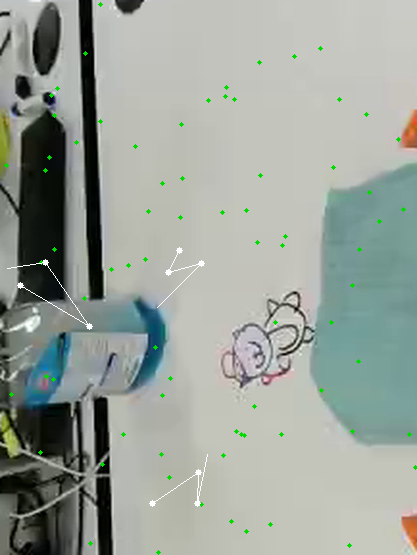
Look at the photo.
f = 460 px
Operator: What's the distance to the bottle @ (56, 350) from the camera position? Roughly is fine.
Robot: 43 cm
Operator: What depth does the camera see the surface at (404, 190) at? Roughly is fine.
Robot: 26 cm
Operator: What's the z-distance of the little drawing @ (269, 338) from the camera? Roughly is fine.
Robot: 37 cm
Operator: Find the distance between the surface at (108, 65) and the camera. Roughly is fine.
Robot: 60 cm
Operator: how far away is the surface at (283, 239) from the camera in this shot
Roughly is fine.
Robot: 36 cm
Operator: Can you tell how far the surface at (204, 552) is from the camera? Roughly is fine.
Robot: 43 cm
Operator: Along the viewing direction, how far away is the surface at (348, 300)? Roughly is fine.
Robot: 27 cm
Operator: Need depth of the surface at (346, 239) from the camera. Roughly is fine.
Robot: 29 cm
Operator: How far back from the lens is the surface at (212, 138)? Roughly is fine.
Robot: 44 cm
